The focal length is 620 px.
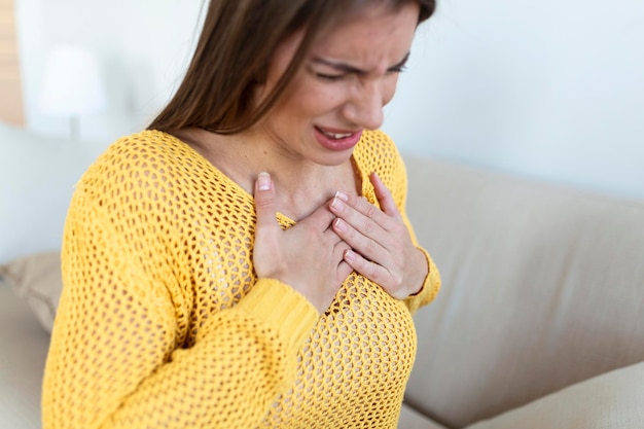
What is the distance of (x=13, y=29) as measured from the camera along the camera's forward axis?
3031 mm

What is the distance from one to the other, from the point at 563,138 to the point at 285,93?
91 centimetres

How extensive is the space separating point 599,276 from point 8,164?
5.08 feet

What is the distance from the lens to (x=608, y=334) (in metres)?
1.15

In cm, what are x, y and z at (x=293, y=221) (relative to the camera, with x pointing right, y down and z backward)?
(-4, 1, -85)

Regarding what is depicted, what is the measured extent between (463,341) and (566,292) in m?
0.25

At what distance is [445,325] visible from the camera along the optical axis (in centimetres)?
139

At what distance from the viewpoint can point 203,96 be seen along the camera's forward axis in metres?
0.79

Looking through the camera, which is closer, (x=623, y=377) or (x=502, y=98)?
(x=623, y=377)

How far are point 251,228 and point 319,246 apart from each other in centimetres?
9

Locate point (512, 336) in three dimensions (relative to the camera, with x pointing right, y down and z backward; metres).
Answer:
(0.39, 0.25, -1.28)

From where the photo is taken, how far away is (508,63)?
4.78ft

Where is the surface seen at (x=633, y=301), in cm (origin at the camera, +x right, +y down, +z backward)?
(57, 16, -114)

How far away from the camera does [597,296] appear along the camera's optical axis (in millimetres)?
1188

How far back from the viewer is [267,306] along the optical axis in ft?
2.33

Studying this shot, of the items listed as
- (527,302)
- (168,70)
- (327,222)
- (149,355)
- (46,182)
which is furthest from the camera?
(168,70)

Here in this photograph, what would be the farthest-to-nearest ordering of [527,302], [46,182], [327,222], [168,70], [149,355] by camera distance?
[168,70]
[46,182]
[527,302]
[327,222]
[149,355]

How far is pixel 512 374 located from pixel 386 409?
0.45 m

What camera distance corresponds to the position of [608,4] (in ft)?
4.24

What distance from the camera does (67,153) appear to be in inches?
73.9

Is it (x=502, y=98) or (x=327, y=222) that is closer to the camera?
(x=327, y=222)

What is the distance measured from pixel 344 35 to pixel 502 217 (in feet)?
2.68
